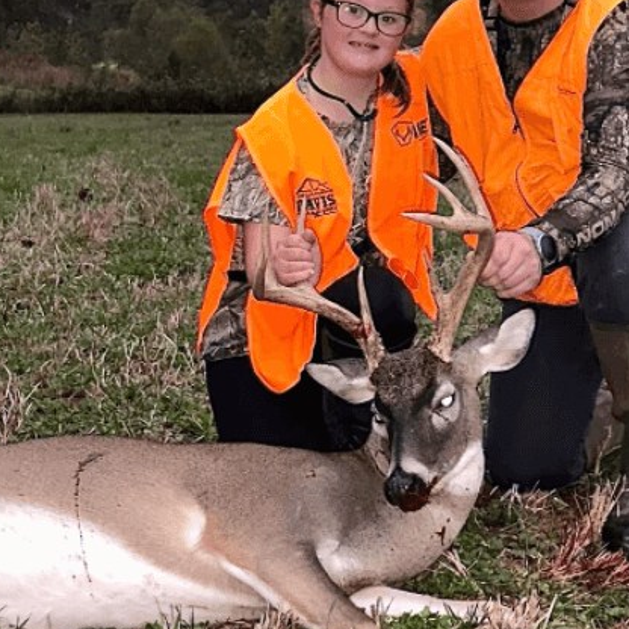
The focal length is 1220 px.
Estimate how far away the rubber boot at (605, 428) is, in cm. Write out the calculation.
Endpoints: (608, 389), (591, 472)
Real size ≈ 27.2 cm
Size in the image = √((608 - 591)² + (472 - 389)²) = 85 px
Distance from the camera = focal length × real size / size in the image = 1220 × 27.2 / 85 = 390.4 cm
